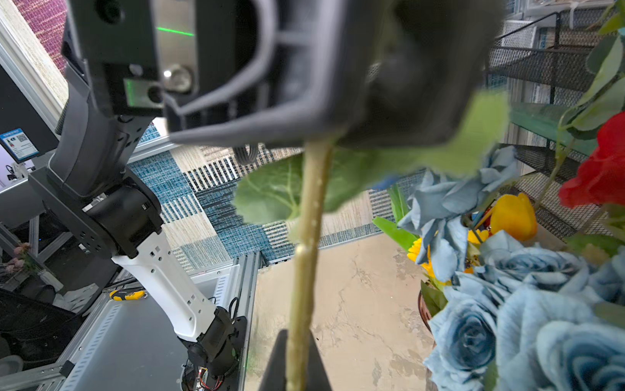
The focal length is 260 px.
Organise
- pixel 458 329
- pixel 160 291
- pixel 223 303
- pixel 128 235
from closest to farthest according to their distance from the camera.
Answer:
pixel 458 329 < pixel 128 235 < pixel 160 291 < pixel 223 303

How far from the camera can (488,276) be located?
0.182m

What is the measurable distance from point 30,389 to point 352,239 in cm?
96.0

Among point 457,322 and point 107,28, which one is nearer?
point 107,28

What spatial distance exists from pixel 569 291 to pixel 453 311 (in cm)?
5.9

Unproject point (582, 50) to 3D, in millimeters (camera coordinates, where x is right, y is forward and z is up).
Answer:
(448, 468, 225)

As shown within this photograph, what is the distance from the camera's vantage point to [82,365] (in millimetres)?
635

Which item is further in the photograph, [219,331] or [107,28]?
[219,331]

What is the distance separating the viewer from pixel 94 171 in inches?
10.22

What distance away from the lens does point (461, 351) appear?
16.6 centimetres

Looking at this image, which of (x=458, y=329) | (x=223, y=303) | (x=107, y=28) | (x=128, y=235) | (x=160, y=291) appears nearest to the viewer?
(x=107, y=28)

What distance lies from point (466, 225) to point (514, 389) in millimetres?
101

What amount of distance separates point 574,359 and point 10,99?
979 millimetres

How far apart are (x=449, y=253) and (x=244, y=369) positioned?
1.665 feet

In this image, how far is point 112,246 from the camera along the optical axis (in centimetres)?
30.8

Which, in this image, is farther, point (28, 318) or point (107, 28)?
point (28, 318)

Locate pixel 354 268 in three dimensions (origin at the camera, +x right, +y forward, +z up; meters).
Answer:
(0.104, 0.662, -0.172)

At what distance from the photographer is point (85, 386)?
1.914 ft

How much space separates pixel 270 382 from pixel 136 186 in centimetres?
36.5

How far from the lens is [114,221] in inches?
12.18

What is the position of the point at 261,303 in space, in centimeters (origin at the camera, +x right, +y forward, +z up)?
(-13.3, 65.1, -25.9)

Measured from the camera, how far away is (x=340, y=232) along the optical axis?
0.807 meters

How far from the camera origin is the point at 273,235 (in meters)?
0.794
